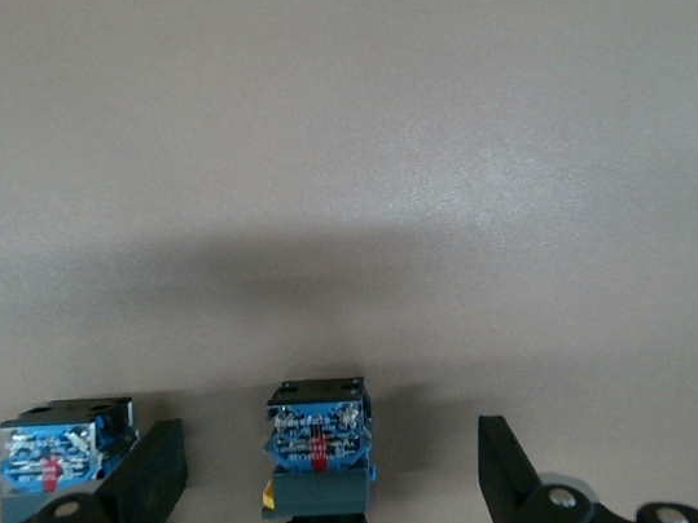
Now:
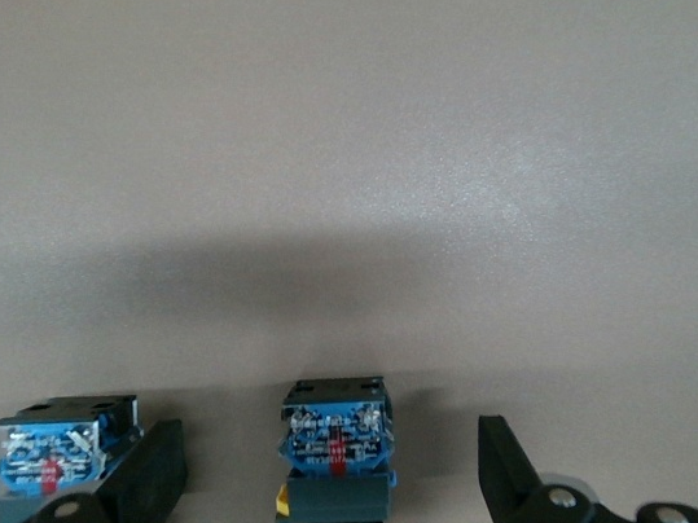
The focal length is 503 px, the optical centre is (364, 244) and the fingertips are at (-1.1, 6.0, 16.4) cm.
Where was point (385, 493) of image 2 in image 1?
[364, 487]
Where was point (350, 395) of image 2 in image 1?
[330, 396]
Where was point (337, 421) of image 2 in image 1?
[318, 421]
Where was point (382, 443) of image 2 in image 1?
[361, 440]
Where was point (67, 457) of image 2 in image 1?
[66, 457]
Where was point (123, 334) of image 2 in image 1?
[118, 340]
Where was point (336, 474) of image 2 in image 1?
[317, 470]
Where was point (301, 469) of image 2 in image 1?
[284, 465]
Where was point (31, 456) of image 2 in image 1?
[32, 456]
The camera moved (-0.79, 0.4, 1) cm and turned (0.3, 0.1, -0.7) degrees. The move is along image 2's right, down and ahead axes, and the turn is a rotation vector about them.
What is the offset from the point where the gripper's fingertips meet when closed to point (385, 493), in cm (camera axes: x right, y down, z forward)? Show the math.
Same point in image 1: (364, 487)
Lens distortion: small
Without the rotation = (364, 487) rotated by (-0.3, -0.1, 0.7) degrees = (360, 490)
Disparity in x = 360 − 385 = -25 px
Pixels from centre = 360 − 364 = -4 px
Depth = (focal length × move right − pixels from centre × move ahead) / disparity = (503 × (-0.79) − (-4) × 1) / (-25) = (-397.37 − (-4)) / (-25) = -393.37 / (-25) = 15.7 cm
Right of the camera = (x − centre x) × depth / focal length = (385 − 364) × 15.7 / 503 = 0.7 cm
Down from the camera = (y − centre y) × depth / focal length = (493 − 244) × 15.7 / 503 = 7.8 cm
From the fingertips = (right, down, depth) − fingertips = (0.7, 7.8, 15.7) − (-1.1, 6.0, 16.4) = (1.8, 1.8, -0.7) cm
Between the fingers? no
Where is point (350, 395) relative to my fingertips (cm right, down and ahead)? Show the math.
Same point in image 1: (330, 396)
Lens distortion: small
Without the rotation = (330, 396) rotated by (-0.3, -0.1, 0.7) degrees = (327, 398)
Disparity in x = 327 − 350 = -23 px
Pixels from centre = 327 − 364 = -37 px
Depth = (focal length × move right − pixels from centre × move ahead) / disparity = (503 × (-0.79) − (-37) × 1) / (-23) = (-397.37 − (-37)) / (-23) = -360.37 / (-23) = 15.7 cm
Right of the camera = (x − centre x) × depth / focal length = (350 − 364) × 15.7 / 503 = -0.4 cm
Down from the camera = (y − centre y) × depth / focal length = (395 − 244) × 15.7 / 503 = 4.7 cm
From the fingertips = (right, down, depth) − fingertips = (-0.4, 4.7, 15.7) − (-1.1, 6.0, 16.4) = (0.7, -1.3, -0.7) cm
Between the fingers? maybe
